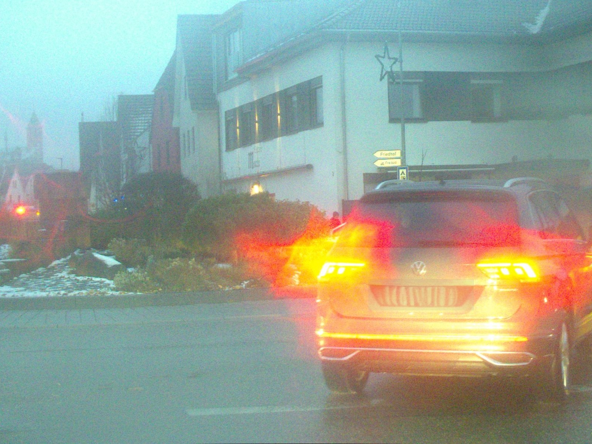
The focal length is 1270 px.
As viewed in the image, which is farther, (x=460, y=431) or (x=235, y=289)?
(x=235, y=289)

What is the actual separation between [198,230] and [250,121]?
3371cm

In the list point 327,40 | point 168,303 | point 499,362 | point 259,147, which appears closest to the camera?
point 499,362

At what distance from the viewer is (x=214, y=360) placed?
38.0 feet

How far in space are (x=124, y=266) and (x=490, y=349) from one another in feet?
37.7

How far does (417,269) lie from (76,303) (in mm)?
9132

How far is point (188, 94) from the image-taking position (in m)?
67.7

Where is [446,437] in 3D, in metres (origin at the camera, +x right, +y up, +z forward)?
(0.98, -1.39, 8.24)

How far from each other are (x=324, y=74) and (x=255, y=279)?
85.4ft

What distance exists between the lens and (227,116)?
200ft

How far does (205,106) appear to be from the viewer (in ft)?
199

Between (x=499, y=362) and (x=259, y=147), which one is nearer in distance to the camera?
(x=499, y=362)

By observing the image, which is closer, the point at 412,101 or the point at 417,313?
the point at 417,313

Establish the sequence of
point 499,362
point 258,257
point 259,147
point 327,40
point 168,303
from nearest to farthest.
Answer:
point 499,362
point 168,303
point 258,257
point 327,40
point 259,147

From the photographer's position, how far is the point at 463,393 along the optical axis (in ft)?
27.6

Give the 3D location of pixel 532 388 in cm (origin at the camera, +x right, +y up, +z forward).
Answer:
(157, -110, 842)

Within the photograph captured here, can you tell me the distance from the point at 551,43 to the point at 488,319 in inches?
1452

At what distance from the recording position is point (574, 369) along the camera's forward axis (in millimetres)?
9212

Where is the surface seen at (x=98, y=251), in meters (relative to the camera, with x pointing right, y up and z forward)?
(-3.54, -0.52, 22.70)

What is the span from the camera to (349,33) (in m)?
41.7

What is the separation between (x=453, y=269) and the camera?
852 centimetres

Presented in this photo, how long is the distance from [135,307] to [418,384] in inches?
352

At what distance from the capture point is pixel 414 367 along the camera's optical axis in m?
8.49
